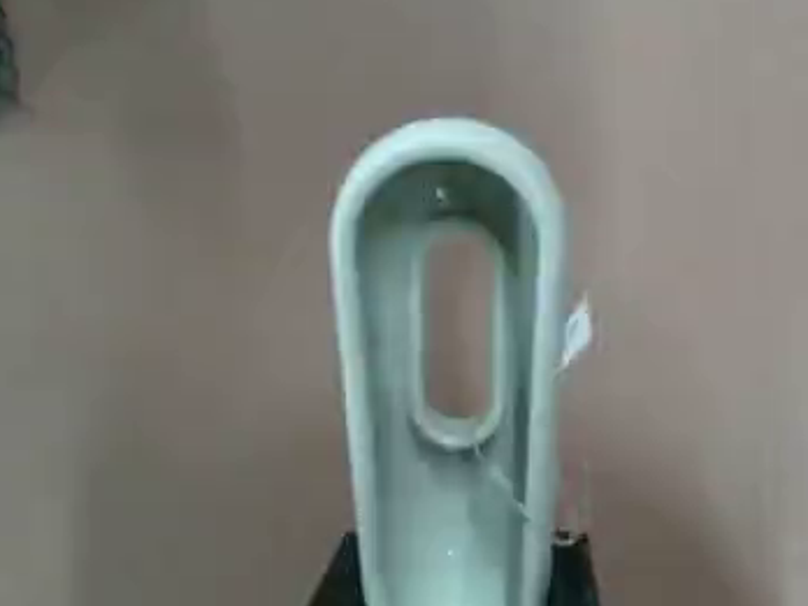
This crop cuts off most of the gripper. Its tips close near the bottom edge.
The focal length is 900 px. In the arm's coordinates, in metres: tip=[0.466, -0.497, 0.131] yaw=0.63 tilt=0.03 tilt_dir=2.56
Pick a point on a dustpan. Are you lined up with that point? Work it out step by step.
Dustpan: pixel (449, 602)
Spot straight below the gripper: (469, 581)
Offset right in the picture ≈ -0.002 m
Offset up in the picture ≈ 0.002 m
Picture right, in the arm's axes = (cos(yaw), sin(yaw)) = (cos(0.63), sin(0.63)) = (0.808, 0.589)
Picture up, in the arm's axes = (-sin(yaw), cos(yaw)) = (-0.589, 0.808)
Move = offset right × picture right + offset up × picture up = -0.002 × (0.808, 0.589) + 0.002 × (-0.589, 0.808) = (-0.003, 0.000) m
Goal = tip + move = (0.466, -0.497) + (-0.003, 0.000) = (0.463, -0.497) m
Length of the move = √((-0.003)² + 0.000²) = 0.003 m
Lined up (within 0.02 m)? 0.003 < 0.02, so yes
